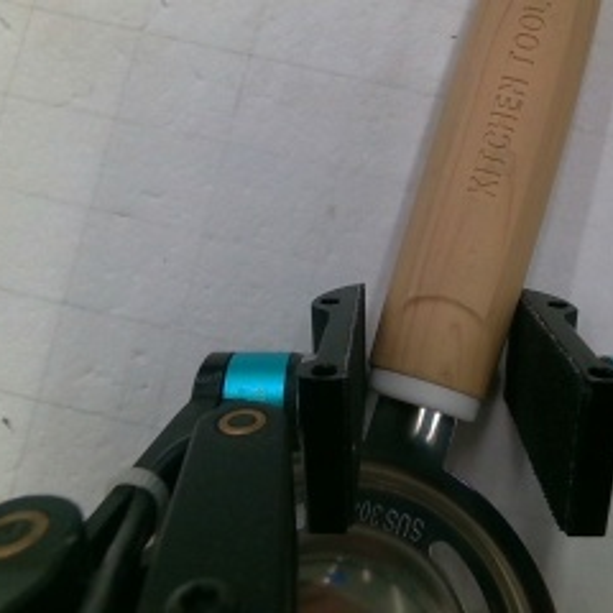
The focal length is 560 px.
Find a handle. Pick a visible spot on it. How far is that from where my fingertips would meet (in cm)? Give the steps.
Where the fingertips would meet: pixel (433, 343), depth ~ 11.4 cm
Handle: pixel (484, 167), depth ~ 8.8 cm
Forward = object depth - fingertip depth = 8.8 - 11.4 = -2.6 cm
Right of the fingertips ~ 0.6 cm
Down from the fingertips ~ -3.0 cm
Straight-line distance = sqrt(forward**2 + right**2 + down**2) = sqrt((-2.6)**2 + 0.6**2 + (-3.0)**2) = 4.0 cm
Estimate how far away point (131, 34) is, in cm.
11.7
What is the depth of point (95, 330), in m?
0.111
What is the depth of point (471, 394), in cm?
8.2
